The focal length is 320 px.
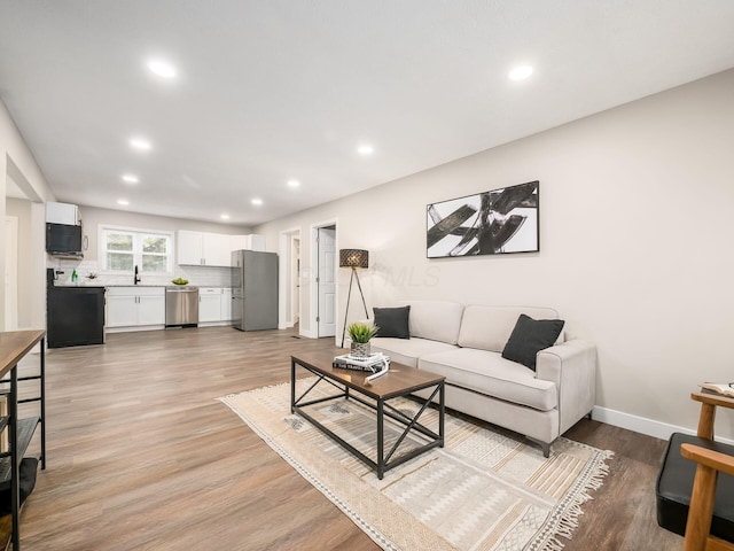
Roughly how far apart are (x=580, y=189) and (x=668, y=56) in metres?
0.95

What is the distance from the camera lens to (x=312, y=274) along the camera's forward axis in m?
6.09

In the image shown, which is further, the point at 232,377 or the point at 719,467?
the point at 232,377

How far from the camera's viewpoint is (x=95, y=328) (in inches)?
203

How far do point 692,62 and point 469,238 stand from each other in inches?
76.5

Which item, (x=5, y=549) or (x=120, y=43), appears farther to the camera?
(x=120, y=43)

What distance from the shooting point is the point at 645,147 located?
7.81 ft

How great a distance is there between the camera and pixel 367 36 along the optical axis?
1.83 meters

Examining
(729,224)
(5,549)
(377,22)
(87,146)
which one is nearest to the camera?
(5,549)

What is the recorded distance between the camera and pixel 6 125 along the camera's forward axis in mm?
2648

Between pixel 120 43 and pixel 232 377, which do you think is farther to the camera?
pixel 232 377

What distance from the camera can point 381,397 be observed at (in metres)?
1.75

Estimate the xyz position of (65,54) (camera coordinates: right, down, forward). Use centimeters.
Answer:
(-187, -137, 200)

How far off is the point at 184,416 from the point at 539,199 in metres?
3.53

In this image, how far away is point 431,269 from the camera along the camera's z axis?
389cm

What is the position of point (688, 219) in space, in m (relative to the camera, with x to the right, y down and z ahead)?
(2.18, -0.38, 2.19)

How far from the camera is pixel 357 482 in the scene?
174cm

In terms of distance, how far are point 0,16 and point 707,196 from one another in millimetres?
4283

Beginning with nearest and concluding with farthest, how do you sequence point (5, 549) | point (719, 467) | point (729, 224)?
point (719, 467)
point (5, 549)
point (729, 224)

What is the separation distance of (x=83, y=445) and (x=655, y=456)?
12.0 ft

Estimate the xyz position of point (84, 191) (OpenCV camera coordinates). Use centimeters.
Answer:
(-454, -135, 517)

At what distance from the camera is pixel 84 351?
4.70 metres

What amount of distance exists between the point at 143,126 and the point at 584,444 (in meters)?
4.38
